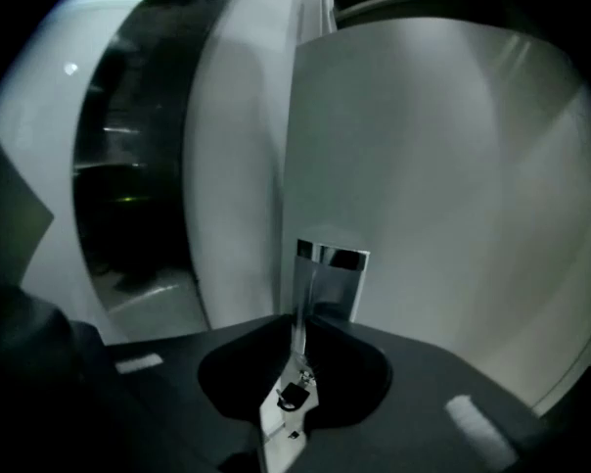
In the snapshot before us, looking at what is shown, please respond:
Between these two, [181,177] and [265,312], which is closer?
[181,177]

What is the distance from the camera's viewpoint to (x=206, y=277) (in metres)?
0.11

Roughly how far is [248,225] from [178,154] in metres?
0.08

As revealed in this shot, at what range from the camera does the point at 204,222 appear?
9.9 cm

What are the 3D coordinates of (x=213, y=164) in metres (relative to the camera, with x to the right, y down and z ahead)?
(-0.059, -0.053, 0.094)

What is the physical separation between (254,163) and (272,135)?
0.03 meters

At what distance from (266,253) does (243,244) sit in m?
0.03

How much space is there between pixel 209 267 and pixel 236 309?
0.180 ft

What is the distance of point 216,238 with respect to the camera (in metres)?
0.11

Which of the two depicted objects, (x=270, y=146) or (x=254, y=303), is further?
(x=254, y=303)

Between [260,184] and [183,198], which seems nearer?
[183,198]

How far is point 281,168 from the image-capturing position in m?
0.14

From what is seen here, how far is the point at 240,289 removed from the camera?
0.436ft

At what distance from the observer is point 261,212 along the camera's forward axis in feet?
0.44

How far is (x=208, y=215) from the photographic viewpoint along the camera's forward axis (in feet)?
0.33

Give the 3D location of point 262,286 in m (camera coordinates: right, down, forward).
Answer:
(-0.036, 0.054, 0.154)

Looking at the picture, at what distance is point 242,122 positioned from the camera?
3.90 inches

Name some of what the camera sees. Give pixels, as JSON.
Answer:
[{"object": "grey locker door", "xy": [443, 167]}, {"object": "chrome handle", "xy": [328, 277]}]
